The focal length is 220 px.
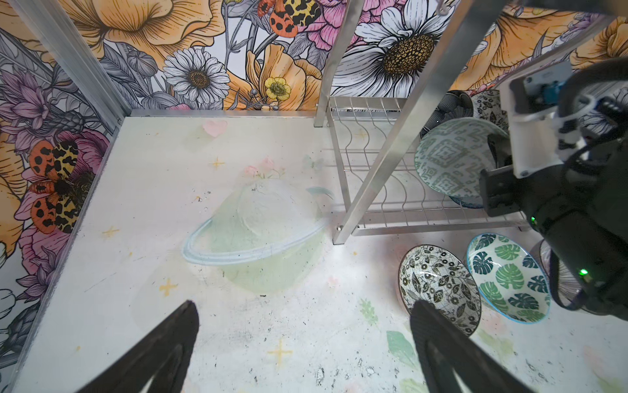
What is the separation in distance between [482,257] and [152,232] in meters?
0.565

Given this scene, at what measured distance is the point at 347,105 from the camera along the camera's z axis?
48.6cm

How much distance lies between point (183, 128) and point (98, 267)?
0.913ft

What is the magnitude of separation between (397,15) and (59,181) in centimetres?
65.8

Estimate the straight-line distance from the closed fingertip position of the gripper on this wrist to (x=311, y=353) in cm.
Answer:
26.6

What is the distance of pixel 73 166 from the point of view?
0.401 meters

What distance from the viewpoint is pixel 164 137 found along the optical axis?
0.460m

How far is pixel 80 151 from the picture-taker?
41.6 cm

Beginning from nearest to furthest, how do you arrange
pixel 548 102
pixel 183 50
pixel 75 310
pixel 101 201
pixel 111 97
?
pixel 548 102 < pixel 75 310 < pixel 101 201 < pixel 183 50 < pixel 111 97

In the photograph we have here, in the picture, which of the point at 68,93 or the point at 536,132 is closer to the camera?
the point at 536,132

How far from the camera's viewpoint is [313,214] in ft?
1.340

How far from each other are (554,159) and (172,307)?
1.572 feet

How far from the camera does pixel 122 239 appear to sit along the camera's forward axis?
353 mm

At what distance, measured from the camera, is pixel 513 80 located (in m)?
0.201

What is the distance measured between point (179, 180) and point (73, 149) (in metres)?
0.194

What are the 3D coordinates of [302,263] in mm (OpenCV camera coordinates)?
(-7, 114, 363)

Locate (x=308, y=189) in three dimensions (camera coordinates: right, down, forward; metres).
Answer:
(0.004, 0.000, 0.433)

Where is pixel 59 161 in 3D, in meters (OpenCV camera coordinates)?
(-0.421, -0.044, 0.375)

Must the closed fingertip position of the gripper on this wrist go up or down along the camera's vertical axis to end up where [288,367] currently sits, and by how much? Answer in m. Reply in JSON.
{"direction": "down", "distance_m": 0.173}

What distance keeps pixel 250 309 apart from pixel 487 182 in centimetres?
34.1

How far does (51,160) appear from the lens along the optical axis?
0.362 m

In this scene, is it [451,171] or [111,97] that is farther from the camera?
[111,97]

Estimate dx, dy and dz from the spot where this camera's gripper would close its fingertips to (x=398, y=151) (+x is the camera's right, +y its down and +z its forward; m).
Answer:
(0.082, -0.083, 0.101)

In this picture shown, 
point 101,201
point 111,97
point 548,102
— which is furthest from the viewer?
point 111,97

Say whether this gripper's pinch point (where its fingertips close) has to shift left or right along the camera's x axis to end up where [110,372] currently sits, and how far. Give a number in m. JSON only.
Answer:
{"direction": "left", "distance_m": 0.052}

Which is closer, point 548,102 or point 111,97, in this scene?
point 548,102

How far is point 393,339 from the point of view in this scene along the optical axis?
1.060ft
